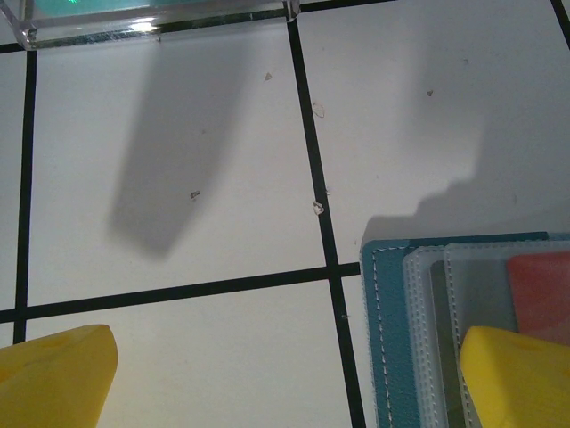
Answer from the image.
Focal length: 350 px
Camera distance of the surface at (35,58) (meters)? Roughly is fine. 0.13 meters.
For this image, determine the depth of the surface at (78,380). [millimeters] 79 millimeters.
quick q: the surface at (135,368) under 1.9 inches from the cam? No.
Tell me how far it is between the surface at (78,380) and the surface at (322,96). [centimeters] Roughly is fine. 11 centimeters.
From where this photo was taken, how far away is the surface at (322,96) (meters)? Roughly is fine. 0.12 meters.
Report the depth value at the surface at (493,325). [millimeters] 95 millimeters.
